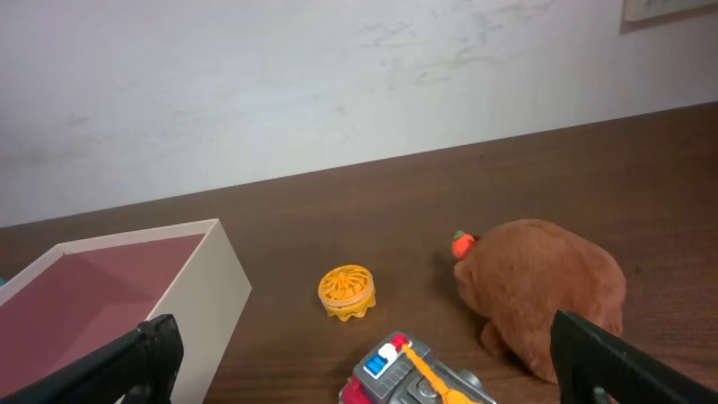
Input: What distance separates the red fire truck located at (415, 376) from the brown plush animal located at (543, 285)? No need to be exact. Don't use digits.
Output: Ten centimetres.
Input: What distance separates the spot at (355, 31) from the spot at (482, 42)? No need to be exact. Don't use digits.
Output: Nineteen centimetres.
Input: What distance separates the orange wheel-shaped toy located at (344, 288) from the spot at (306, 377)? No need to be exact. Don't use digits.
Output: Eight centimetres.
